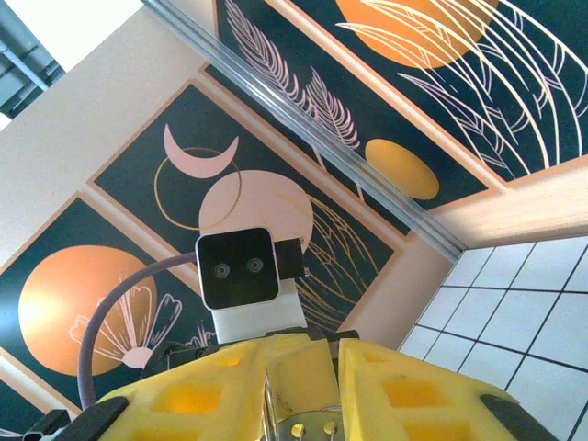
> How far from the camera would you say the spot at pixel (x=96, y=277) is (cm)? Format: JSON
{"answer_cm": 74.1}
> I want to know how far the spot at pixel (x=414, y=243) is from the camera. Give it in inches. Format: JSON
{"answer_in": 33.3}
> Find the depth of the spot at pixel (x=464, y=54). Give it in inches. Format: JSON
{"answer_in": 17.4}
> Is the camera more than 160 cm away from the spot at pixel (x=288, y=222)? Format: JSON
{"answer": false}
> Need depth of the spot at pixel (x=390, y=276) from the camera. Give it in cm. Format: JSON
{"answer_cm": 82.6}
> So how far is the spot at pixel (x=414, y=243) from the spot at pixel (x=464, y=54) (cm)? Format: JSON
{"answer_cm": 48.4}
